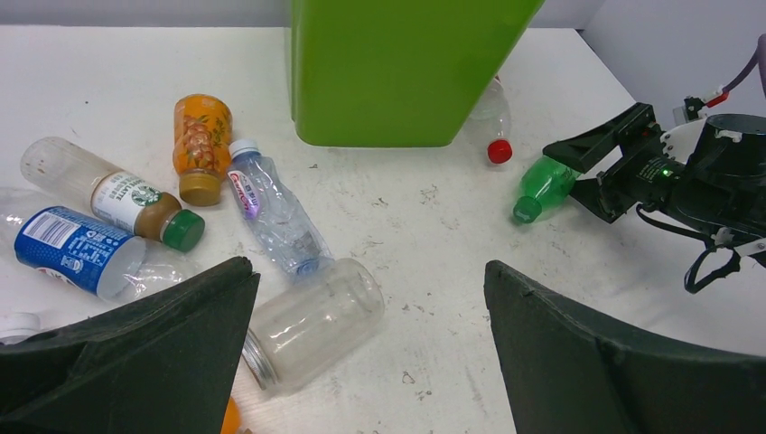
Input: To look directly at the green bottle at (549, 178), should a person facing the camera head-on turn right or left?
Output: Left.
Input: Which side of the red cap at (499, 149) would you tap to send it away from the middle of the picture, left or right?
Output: Left.
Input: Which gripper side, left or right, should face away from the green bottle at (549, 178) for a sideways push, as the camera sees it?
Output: Left.
